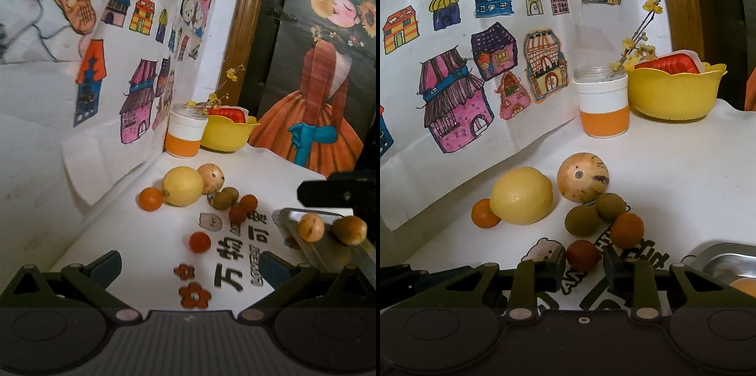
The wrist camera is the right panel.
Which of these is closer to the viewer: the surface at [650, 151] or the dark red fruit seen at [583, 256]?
dark red fruit seen at [583, 256]
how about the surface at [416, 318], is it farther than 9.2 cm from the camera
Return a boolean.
False
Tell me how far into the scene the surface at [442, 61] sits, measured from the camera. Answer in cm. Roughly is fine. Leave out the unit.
17
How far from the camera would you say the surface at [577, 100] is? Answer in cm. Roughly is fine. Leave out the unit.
32
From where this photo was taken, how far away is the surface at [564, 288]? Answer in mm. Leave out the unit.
156
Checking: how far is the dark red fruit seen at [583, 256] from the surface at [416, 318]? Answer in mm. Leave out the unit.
126
